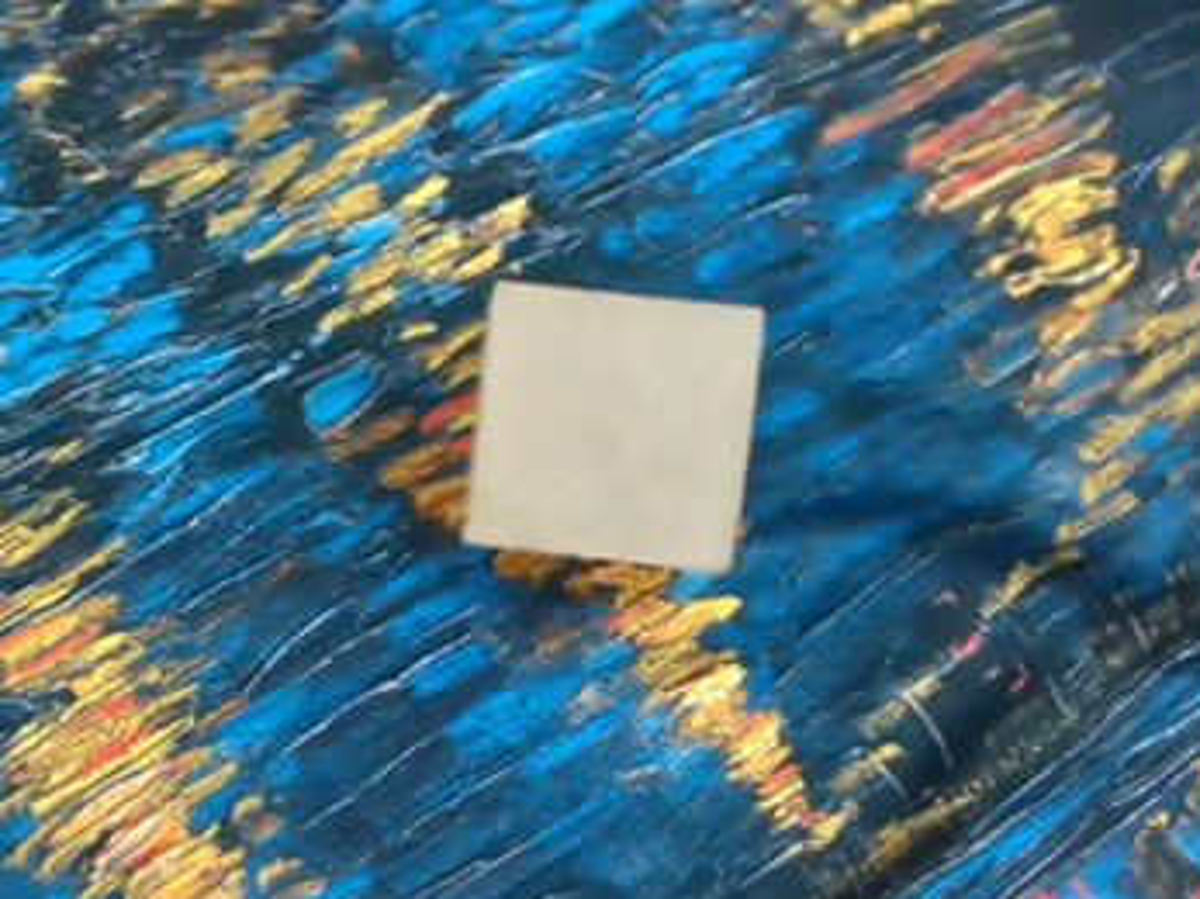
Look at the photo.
<question>Exceeds 5in in width: the block? (yes/no)</question>
<answer>No</answer>
